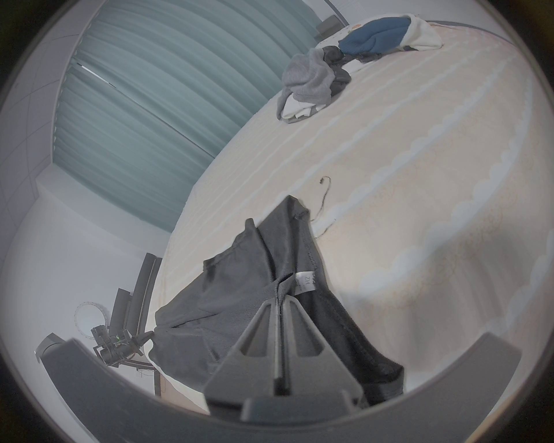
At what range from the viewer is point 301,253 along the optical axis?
147 millimetres

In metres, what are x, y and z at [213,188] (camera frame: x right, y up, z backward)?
(-0.276, 0.146, -0.613)

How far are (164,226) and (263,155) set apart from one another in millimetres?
2590

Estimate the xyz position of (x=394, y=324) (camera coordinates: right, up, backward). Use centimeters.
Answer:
(7.8, -6.7, -7.1)

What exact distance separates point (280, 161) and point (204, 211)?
38.2 centimetres

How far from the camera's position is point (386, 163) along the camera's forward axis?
0.413 ft

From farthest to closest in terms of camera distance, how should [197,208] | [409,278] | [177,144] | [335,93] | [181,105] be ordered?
[177,144] → [181,105] → [197,208] → [335,93] → [409,278]

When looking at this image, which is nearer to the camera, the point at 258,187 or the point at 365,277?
the point at 365,277

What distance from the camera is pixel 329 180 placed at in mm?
170

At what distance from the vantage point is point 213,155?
141.9 centimetres

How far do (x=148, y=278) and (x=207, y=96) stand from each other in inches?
89.18

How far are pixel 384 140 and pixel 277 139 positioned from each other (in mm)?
281

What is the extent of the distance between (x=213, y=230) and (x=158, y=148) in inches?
63.56

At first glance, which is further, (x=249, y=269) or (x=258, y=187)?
(x=258, y=187)

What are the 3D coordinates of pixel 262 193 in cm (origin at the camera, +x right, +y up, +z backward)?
(-2.7, 5.3, -27.2)

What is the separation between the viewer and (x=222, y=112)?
1.110 meters

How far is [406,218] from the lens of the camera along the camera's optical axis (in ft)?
0.311

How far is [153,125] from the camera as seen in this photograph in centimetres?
104.3

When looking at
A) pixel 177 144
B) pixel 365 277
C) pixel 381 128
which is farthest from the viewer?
pixel 177 144

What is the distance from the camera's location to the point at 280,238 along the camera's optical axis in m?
0.170

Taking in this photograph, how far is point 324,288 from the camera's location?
0.371ft

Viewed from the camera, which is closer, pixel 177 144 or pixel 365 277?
pixel 365 277

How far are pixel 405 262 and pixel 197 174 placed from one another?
1.874 m
